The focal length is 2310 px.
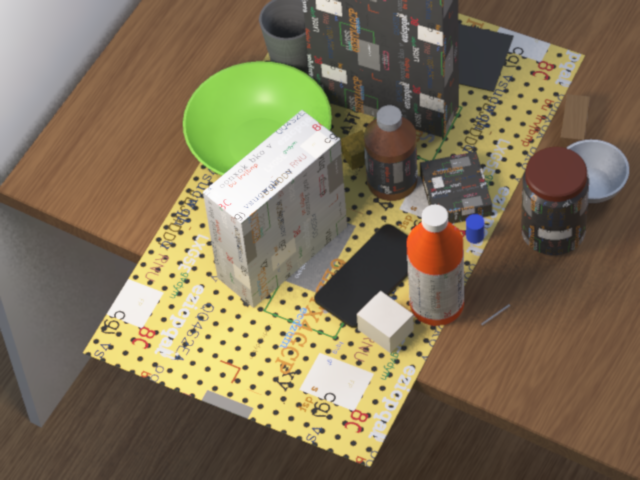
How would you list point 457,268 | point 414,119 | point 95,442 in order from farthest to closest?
point 95,442, point 414,119, point 457,268

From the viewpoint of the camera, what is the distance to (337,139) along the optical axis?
2749 millimetres

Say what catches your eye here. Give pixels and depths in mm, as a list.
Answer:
- bowl [247,110]: 3008 mm
- block [385,322]: 2781 mm

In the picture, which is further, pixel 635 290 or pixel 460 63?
pixel 460 63

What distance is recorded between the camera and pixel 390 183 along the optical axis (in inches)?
113.85

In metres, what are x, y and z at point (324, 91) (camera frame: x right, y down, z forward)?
(0.006, -0.193, 2.998)

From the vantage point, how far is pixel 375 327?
2777mm

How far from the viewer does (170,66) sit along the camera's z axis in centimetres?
306.7

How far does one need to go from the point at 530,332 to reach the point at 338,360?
0.236m

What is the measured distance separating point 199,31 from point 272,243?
0.439 m

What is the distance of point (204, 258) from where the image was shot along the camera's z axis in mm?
2891

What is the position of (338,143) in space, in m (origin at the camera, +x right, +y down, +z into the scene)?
(0.022, -0.115, 2.753)

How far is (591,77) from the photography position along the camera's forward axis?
3.018 metres

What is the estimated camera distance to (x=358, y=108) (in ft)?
9.835

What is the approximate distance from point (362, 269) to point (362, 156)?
164 mm

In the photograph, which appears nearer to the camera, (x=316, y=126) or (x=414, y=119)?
(x=316, y=126)

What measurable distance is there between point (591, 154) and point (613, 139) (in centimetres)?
4.9

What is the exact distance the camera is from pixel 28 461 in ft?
11.405
